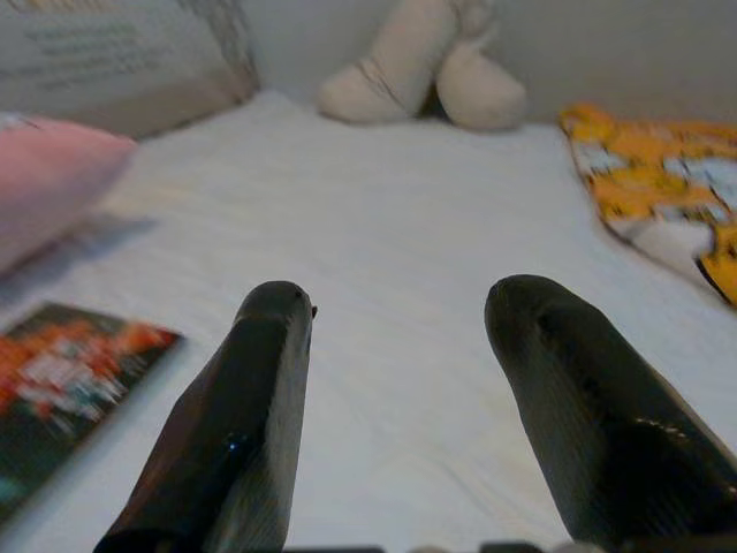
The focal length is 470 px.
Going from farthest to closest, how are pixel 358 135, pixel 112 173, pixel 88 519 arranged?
pixel 358 135 → pixel 112 173 → pixel 88 519

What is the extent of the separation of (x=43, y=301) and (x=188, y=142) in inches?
18.87

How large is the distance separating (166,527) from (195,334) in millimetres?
340

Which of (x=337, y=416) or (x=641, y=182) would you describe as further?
(x=641, y=182)

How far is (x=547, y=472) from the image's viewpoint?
8.3cm

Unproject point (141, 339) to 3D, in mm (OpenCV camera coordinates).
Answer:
(-178, 53, 362)

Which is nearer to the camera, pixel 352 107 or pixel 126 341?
pixel 126 341

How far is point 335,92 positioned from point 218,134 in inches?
10.42

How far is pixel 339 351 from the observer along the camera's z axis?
1.200ft

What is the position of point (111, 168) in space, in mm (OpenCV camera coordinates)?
(-263, -106, 472)

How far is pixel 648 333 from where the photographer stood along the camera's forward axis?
412mm

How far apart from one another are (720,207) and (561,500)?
2.499 ft

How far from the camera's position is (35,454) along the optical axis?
0.28m

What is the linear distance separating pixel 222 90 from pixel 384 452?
37.19 inches

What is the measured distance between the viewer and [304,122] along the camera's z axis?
3.096 ft

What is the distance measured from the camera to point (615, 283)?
482 mm

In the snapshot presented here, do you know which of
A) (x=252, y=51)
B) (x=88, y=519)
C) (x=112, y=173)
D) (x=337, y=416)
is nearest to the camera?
(x=88, y=519)

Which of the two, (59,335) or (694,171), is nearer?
(59,335)

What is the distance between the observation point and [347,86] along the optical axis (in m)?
0.96

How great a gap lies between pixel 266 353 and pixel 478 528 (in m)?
0.23

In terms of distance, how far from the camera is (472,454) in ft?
0.95

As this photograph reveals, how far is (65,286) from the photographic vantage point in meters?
0.43

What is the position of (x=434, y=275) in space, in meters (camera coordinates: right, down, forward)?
(0.068, 0.004, 0.480)
